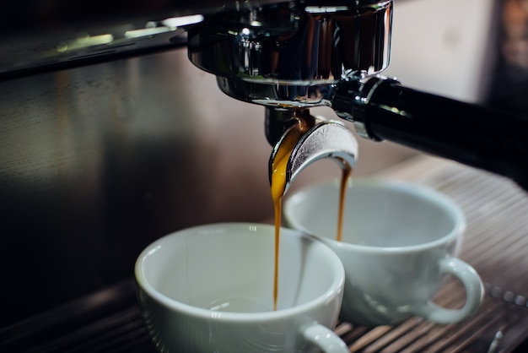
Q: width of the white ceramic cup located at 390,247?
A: 0.097 meters.
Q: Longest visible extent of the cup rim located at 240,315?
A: 0.082 meters.
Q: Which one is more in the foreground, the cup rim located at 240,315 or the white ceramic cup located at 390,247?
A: The cup rim.
